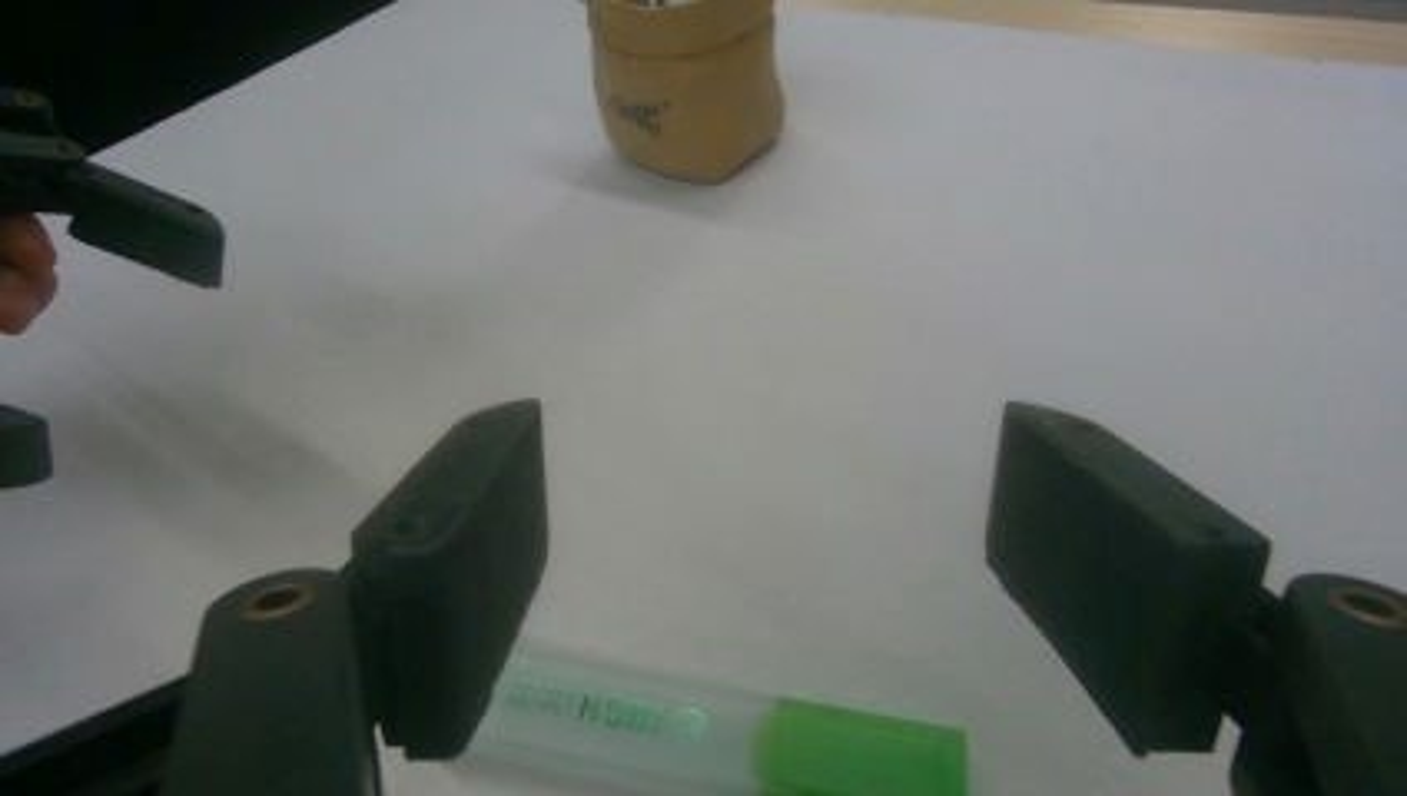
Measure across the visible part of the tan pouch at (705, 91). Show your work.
Real size ≈ 8.1 cm
Endpoints: (595, 91), (781, 91)
Size in pixels = 781 − 595 = 186 px
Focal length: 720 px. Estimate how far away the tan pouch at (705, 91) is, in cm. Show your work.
Depth = focal length × real size / size in pixels = 720 × 8.1 / 186 = 31.4 cm
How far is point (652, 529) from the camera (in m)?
0.206
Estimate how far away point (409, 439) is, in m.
0.245
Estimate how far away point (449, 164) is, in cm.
37.5
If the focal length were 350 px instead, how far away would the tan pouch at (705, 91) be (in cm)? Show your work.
Depth = focal length × real size / size in pixels = 350 × 8.1 / 186 = 15.2 cm
